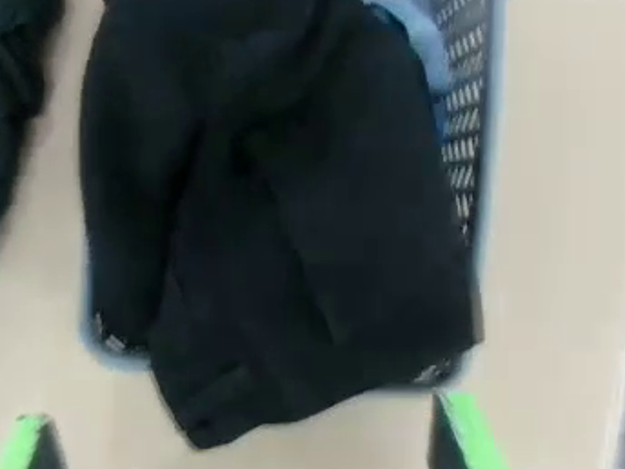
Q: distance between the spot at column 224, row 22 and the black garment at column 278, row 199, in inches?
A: Approximately 3.3 in.
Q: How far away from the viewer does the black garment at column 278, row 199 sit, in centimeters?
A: Approximately 29.7 cm.
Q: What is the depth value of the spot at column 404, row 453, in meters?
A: Approximately 0.499 m.
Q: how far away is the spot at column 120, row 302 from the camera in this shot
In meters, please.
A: Approximately 0.344 m.
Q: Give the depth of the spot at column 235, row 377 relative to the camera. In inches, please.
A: Approximately 11.6 in.
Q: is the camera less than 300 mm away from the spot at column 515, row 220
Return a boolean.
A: False
